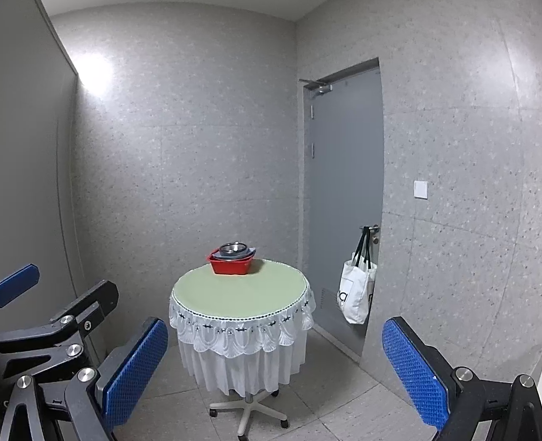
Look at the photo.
Pixel x=268, y=140: less than 2.9m from camera?
[A] Yes
[B] No
Answer: A
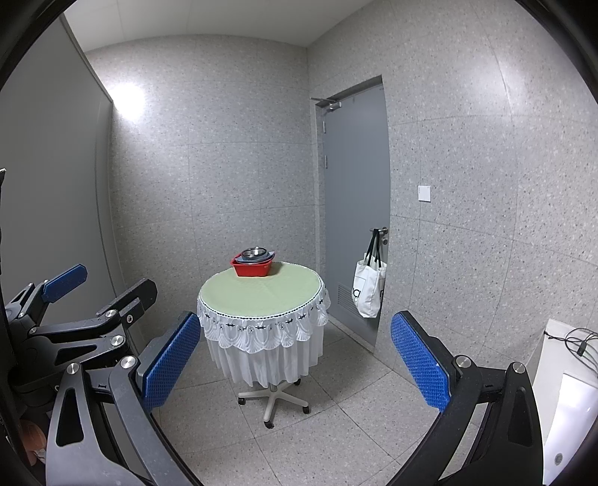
Pixel x=218, y=187: less than 1m from camera?
[A] No
[B] Yes
Answer: A
